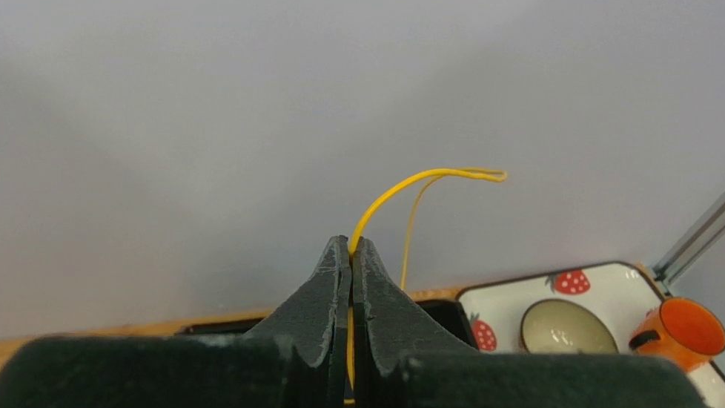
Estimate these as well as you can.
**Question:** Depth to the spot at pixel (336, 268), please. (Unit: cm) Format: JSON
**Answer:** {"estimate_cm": 11.6}

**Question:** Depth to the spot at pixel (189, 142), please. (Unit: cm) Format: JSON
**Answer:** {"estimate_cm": 44.6}

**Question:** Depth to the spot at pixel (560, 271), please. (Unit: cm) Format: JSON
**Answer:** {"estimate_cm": 79.6}

